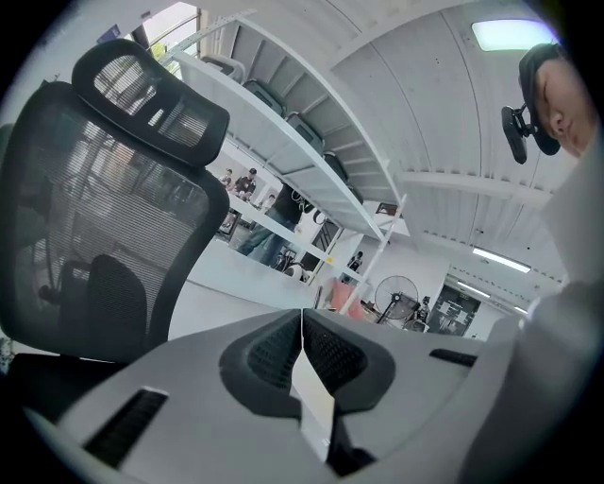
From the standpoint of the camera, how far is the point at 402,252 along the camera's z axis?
4475 millimetres

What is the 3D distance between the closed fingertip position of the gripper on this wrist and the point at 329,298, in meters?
1.858

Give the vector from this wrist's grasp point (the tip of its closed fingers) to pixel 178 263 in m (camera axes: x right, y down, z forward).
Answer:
(-0.267, -0.005, 0.134)

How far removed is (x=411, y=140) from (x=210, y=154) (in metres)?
2.395

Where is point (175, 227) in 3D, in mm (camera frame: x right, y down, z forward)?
(-257, -26, 233)

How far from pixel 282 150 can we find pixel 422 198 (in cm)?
287.7

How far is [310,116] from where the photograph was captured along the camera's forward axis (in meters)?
0.916

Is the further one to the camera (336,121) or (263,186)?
(263,186)

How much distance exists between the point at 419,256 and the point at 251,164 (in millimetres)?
7083

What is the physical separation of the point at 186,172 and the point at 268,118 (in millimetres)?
534

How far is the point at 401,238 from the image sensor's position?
4212 millimetres

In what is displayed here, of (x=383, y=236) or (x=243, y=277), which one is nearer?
(x=243, y=277)

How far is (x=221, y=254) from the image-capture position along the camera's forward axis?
3.516 ft

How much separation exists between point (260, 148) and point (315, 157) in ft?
1.699

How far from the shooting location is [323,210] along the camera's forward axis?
1599 millimetres

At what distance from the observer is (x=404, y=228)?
373.2 centimetres

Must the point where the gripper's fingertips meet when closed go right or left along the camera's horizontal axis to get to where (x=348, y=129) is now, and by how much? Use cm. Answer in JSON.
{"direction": "right", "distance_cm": 32.9}

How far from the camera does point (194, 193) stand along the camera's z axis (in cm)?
25.1

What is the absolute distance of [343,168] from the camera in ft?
3.227

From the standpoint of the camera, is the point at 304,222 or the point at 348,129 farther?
the point at 304,222

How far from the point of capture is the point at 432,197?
2.040 m

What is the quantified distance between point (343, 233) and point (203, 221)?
1.694 m

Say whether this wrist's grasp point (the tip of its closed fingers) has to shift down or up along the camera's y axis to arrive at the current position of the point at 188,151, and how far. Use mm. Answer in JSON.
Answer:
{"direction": "up", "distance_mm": 228}

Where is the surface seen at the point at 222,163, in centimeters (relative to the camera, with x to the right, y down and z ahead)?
(-307.5, -298.3, 470.6)

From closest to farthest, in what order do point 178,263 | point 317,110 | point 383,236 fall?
point 178,263 → point 317,110 → point 383,236

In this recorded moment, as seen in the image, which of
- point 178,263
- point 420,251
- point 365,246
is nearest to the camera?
point 178,263

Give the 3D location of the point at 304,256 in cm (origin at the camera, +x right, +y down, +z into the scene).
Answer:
(7.3, 50.7, 439.6)
